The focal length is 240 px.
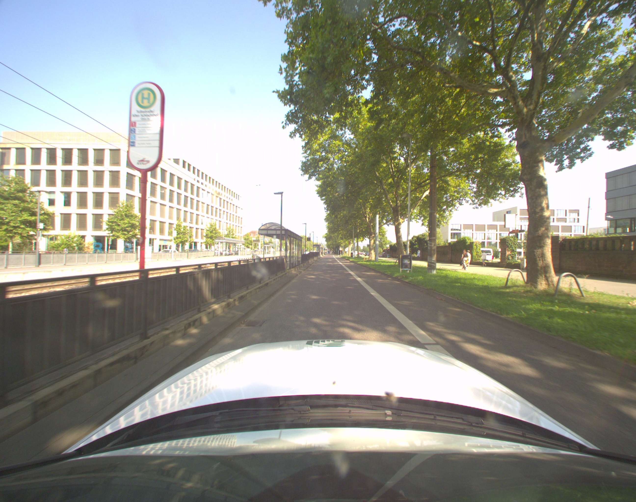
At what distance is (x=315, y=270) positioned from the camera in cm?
1899

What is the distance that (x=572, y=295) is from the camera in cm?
700

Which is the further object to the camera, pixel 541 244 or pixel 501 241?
pixel 501 241

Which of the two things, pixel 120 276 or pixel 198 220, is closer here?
pixel 120 276

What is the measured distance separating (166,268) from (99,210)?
112ft

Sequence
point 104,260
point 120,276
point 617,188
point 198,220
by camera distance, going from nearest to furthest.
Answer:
point 120,276, point 104,260, point 617,188, point 198,220

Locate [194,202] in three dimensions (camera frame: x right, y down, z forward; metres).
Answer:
(-33.80, -12.19, 62.72)

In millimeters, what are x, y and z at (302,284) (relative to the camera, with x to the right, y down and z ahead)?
(-928, 1607, 10988)

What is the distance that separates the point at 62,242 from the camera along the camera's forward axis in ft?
111

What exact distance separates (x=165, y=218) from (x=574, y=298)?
61.7 m

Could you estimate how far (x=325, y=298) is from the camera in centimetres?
762

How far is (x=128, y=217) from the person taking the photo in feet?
111

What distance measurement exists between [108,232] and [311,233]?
28991mm

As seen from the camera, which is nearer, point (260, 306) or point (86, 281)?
point (260, 306)

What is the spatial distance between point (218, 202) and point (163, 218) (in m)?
26.5

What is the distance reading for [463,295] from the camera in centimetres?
695

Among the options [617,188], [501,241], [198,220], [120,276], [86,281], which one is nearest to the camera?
[86,281]

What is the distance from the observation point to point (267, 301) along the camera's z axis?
7.48 metres

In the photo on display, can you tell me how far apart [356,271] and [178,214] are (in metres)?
54.7

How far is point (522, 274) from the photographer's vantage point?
29.0 ft

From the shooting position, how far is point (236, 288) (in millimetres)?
6617

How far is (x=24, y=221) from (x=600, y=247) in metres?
44.0

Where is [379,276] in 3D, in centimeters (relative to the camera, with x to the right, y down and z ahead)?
(338, 159, 1414)
